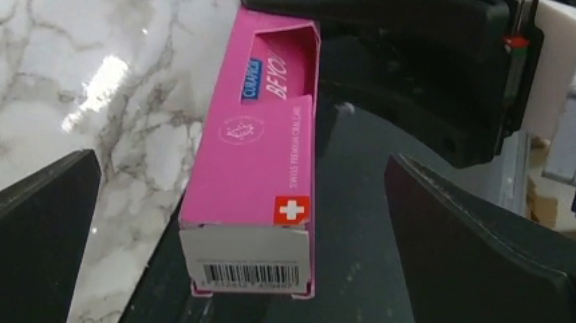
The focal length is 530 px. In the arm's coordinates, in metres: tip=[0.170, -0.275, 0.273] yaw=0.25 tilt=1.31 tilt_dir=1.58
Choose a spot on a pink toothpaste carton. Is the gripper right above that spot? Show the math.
Pink toothpaste carton: pixel (259, 158)
Going straight down, the gripper lands at: (217, 168)
Offset right in the image ≈ 0.011 m
Offset up in the image ≈ 0.003 m
Image right, in the arm's axes = (cos(yaw), sin(yaw)) = (cos(0.25), sin(0.25)) = (0.969, 0.247)
Image up, in the arm's axes = (-sin(yaw), cos(yaw)) = (-0.247, 0.969)
Move = offset right * image right + offset up * image up = 0.011 * (0.969, 0.247) + 0.003 * (-0.247, 0.969) = (0.010, 0.006) m
Target = tip + move = (0.170, -0.275) + (0.010, 0.006) = (0.180, -0.269) m
Length of the move = sqrt(0.010^2 + 0.006^2) = 0.012 m
Lined up (within 0.02 m)? 0.012 < 0.02, so yes
